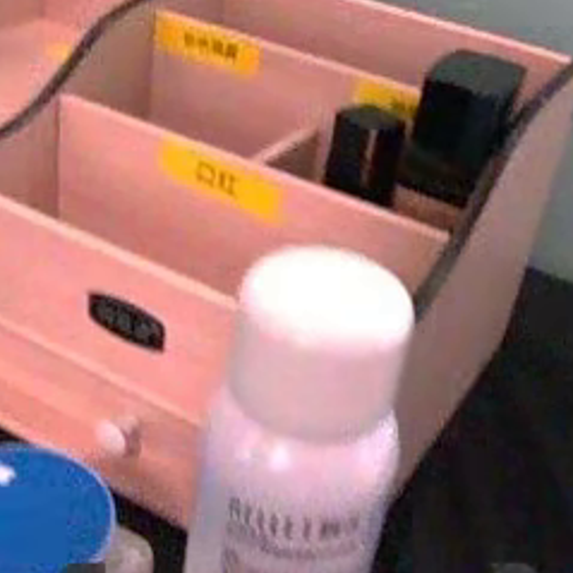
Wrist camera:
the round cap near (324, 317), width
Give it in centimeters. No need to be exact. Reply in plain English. To fit around the round cap near (324, 317), the fingers should spread 3 cm.
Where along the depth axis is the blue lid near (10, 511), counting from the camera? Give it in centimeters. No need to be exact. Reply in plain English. The distance from the camera to the blue lid near (10, 511) is 25 cm.
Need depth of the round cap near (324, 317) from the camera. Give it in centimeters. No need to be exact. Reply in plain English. The depth of the round cap near (324, 317) is 18 cm.
